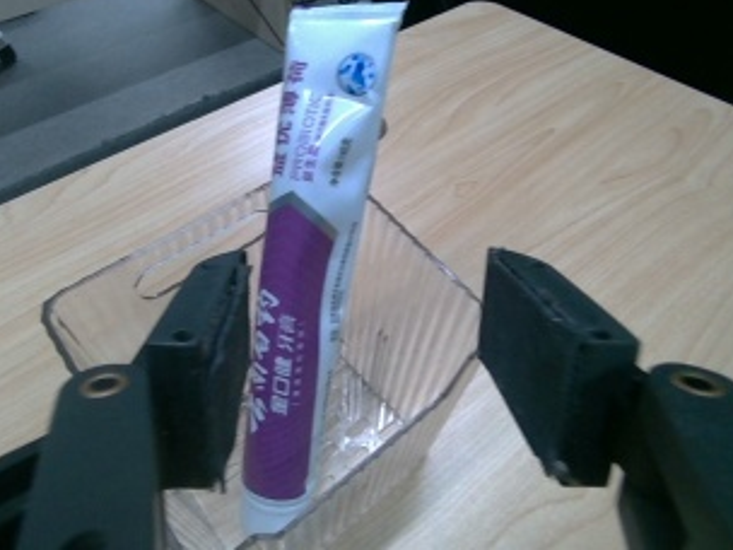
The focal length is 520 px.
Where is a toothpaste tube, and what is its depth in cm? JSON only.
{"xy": [341, 47], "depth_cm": 15.6}
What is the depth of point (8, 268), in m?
0.312
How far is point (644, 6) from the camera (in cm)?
94.8
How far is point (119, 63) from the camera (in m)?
1.654
